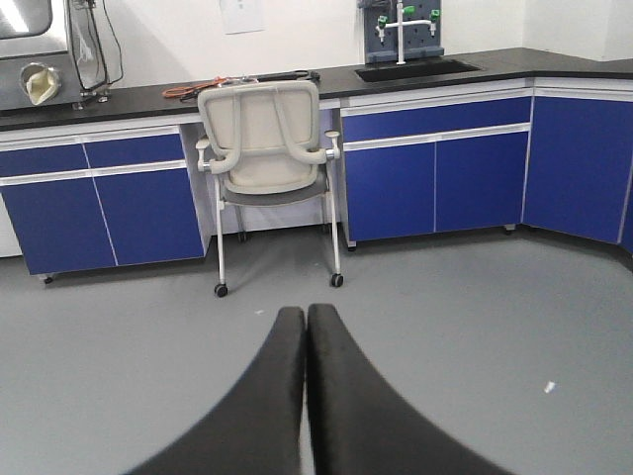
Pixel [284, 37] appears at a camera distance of 2475 millimeters.
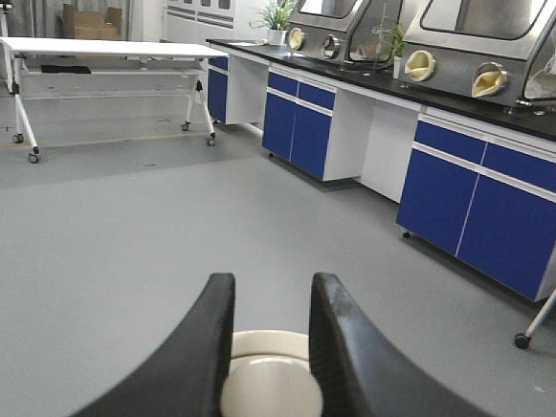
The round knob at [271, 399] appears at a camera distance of 91 millimeters.
